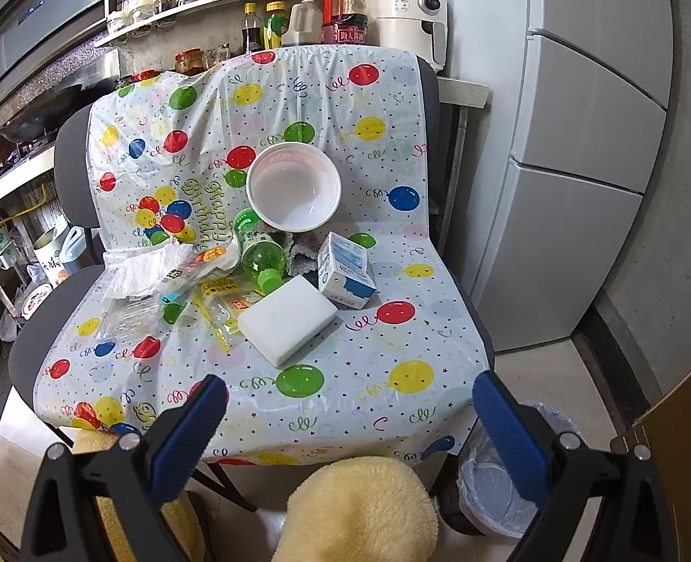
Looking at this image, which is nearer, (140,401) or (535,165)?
(140,401)

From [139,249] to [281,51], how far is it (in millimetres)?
466

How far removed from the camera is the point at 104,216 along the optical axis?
0.48 metres

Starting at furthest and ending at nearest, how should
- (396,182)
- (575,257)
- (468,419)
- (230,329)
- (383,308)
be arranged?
1. (575,257)
2. (396,182)
3. (383,308)
4. (230,329)
5. (468,419)

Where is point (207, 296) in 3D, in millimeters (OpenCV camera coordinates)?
(-183, 19, 377)

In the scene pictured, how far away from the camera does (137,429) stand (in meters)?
0.28

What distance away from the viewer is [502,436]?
8.1 centimetres

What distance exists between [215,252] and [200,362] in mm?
160

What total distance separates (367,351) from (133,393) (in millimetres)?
294

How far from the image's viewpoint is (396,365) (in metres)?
0.33

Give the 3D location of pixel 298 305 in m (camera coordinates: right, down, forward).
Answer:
(-0.055, 0.028, 0.355)

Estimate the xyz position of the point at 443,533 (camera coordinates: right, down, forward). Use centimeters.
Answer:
(22.3, 57.0, 49.0)

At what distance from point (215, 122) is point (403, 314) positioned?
16.97 inches

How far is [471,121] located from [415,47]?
228 millimetres

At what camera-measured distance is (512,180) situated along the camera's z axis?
0.50 metres

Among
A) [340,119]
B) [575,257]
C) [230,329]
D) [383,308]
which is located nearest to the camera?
[230,329]

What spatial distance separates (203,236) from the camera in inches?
21.29

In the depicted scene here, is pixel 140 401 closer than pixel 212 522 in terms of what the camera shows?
Yes

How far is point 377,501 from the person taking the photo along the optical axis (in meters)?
0.22

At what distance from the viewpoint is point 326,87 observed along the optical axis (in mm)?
435

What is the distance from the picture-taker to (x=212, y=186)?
0.49 metres

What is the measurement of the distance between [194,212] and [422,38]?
2.135 feet

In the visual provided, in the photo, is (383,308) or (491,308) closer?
(383,308)
